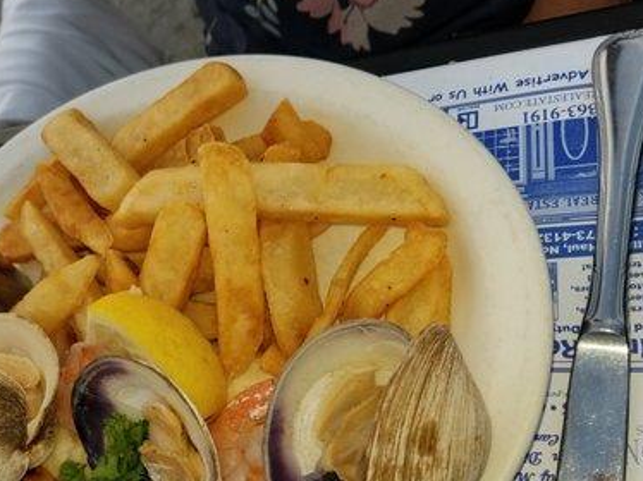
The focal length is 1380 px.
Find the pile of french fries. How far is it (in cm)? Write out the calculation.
Location: (222, 227)
Endpoints: (9, 203), (446, 255)
Size in pixels = √((446 − 9)² + (255 − 203)²) = 440 px
Physical size ≈ 17.6 cm
Distance from the camera = focal length × physical size / size in pixels = 1380 × 17.6 / 440 = 55.2 cm
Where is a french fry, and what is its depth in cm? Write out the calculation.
Location: (301, 193)
Endpoints: (129, 193), (439, 196)
Size in pixels = √((439 − 129)² + (196 − 193)²) = 310 px
Physical size ≈ 12.1 cm
Distance from the camera = focal length × physical size / size in pixels = 1380 × 12.1 / 310 = 53.9 cm
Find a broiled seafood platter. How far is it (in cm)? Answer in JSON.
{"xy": [191, 377], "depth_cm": 52.7}
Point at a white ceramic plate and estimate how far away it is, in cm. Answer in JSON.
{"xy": [478, 328], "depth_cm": 52.2}
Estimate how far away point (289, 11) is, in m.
0.661
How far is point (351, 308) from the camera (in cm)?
53.3
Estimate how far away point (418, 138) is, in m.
0.552
